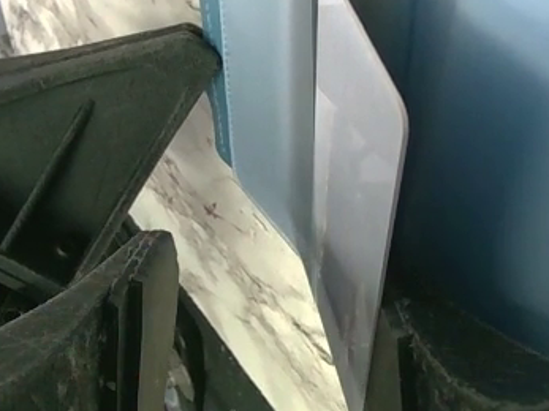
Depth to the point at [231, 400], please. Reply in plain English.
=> From where the picture was taken, the point at [231, 400] is about 0.328 m away.
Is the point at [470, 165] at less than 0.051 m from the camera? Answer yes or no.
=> no
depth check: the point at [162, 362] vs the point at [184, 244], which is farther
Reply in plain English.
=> In terms of distance to the camera, between the point at [162, 362] and the point at [184, 244] the larger belongs to the point at [184, 244].
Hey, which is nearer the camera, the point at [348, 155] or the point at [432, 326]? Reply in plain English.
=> Out of the point at [348, 155] and the point at [432, 326], closest to the camera is the point at [432, 326].
